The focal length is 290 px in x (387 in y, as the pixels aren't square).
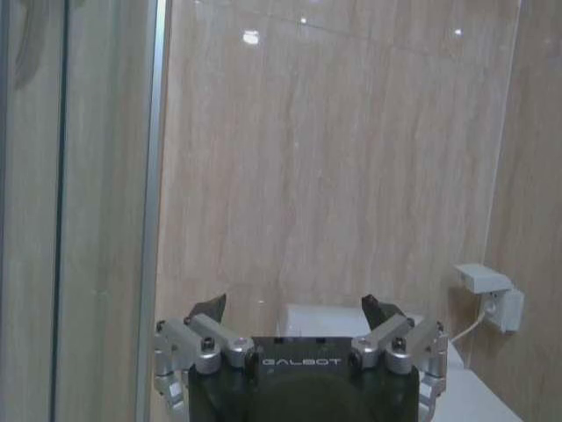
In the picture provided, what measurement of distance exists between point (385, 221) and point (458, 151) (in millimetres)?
300

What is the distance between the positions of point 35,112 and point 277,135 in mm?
651

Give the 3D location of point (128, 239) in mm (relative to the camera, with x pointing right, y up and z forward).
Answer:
(-429, -50, 783)

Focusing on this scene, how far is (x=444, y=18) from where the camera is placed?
35.51 inches

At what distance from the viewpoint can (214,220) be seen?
0.853 metres

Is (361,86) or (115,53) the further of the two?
(361,86)

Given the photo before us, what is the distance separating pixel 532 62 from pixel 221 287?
1.080 metres

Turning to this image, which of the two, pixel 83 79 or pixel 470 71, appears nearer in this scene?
pixel 83 79

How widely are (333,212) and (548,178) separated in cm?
60.0

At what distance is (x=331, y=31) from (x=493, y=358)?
3.057 feet

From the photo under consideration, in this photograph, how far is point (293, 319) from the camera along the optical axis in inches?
29.42

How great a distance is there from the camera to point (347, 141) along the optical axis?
0.880m

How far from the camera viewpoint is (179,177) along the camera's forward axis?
83.4 centimetres

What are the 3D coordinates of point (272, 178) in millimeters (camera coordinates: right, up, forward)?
(-35, 85, 862)

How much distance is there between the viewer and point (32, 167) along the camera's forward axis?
76.6cm

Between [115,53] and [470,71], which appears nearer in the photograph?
[115,53]

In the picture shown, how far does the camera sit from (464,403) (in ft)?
1.869

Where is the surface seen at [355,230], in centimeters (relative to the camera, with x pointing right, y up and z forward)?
(22.6, -3.6, 90.9)

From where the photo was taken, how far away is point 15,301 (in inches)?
30.78

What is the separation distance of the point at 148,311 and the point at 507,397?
3.577 ft

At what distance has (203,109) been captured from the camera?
83.0cm
